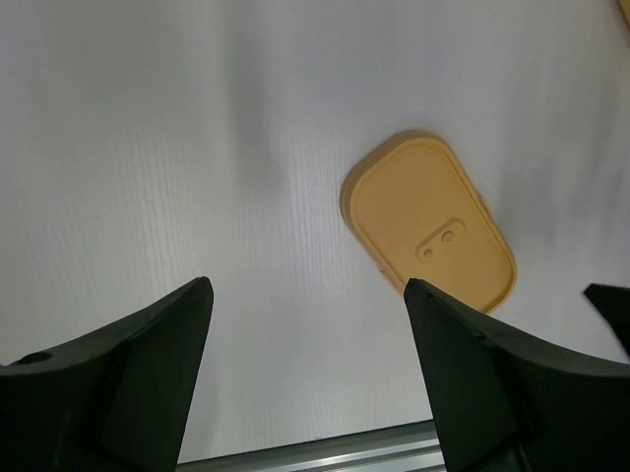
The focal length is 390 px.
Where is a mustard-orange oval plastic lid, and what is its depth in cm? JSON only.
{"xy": [411, 206], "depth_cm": 30.5}
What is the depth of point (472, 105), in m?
0.296
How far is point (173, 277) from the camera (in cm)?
29.2
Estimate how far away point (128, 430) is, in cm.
8.1
